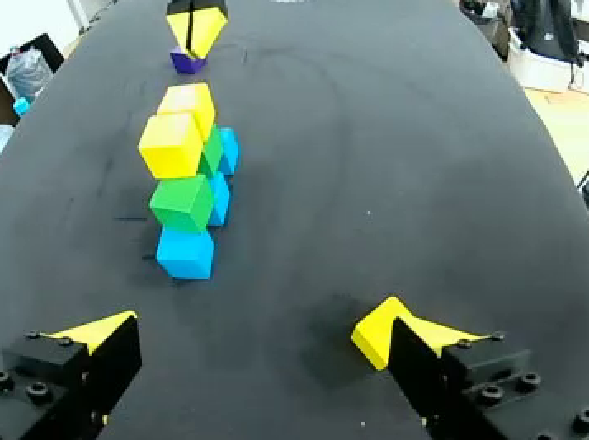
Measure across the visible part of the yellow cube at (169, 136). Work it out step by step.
True span ≈ 4.2 cm
Edges: (168, 113), (173, 177)
Span in pixels = √((173 - 168)² + (177 - 113)²) = 64 px
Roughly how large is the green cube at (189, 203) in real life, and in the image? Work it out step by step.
True span ≈ 4.1 cm
Edges: (150, 203), (212, 203)
Span in pixels = 212 - 150 = 62 px
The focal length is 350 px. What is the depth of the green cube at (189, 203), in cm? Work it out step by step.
Depth = focal length · true span / span in pixels = 350 · 4.1 / 62 = 23.1 cm
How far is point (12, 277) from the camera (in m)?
0.263
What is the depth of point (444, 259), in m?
0.224
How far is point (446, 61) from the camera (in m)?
0.365
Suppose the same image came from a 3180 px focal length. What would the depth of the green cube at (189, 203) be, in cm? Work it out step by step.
Depth = focal length · true span / span in pixels = 3180 · 4.1 / 62 = 210.3 cm
